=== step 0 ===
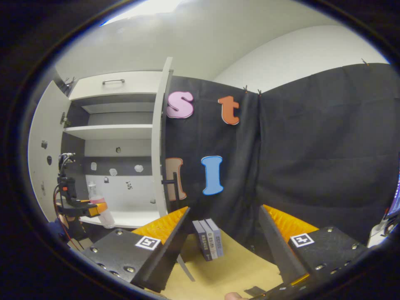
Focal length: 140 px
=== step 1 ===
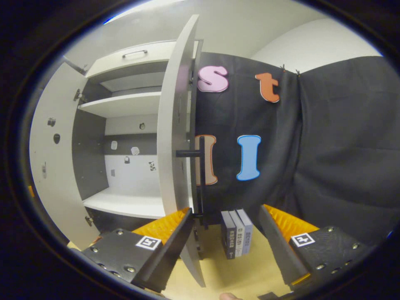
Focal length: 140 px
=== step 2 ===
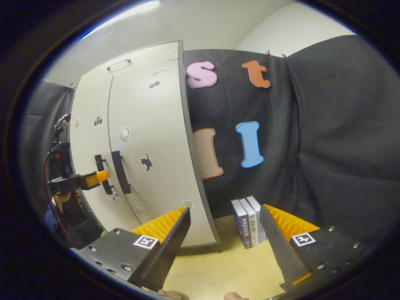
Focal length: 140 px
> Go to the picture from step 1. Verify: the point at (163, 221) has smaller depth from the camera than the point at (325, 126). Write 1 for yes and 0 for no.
1
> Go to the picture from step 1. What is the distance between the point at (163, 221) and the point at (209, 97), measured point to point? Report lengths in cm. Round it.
75
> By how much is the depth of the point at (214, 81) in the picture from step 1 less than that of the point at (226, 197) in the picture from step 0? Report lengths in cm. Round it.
16
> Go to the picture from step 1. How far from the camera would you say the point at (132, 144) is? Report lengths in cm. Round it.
62
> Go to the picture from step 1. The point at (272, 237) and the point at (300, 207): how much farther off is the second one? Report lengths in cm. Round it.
54
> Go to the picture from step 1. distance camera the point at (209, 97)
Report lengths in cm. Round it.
73
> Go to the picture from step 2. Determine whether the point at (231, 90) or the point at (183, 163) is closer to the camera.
point at (183, 163)
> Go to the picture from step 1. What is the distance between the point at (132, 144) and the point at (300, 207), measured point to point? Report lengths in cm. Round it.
110
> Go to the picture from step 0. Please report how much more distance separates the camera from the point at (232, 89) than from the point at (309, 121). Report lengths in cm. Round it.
49
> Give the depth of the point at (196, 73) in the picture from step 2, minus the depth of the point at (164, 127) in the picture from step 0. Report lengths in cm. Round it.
23
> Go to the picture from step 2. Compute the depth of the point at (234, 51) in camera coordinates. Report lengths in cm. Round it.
77
